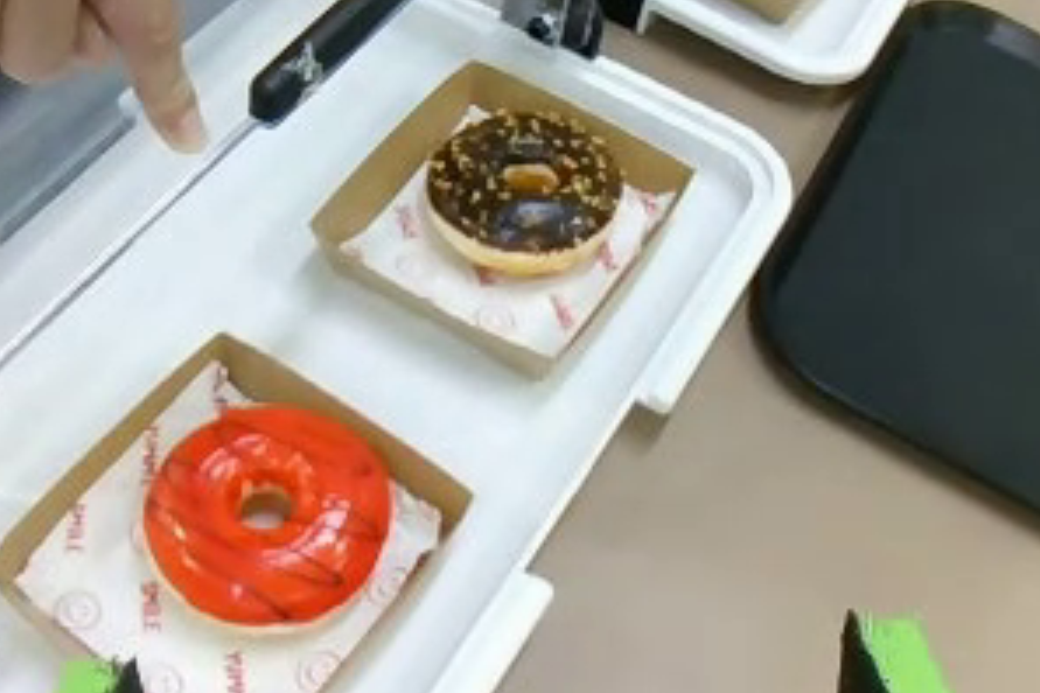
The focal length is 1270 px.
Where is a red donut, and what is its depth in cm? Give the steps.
Position in the image: (271, 505)
Opposite edges: (145, 516), (390, 516)
Size in the image = 390 - 145 = 245 px
Actual size ~ 9.3 cm
Depth = focal length * actual size / size in the image = 1270 * 9.3 / 245 = 48.2 cm
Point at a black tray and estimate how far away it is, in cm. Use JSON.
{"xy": [1010, 271], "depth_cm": 62.5}
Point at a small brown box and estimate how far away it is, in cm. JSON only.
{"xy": [646, 166], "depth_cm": 61.7}
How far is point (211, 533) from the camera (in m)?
0.456
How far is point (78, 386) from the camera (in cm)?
53.8
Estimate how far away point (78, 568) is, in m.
0.479
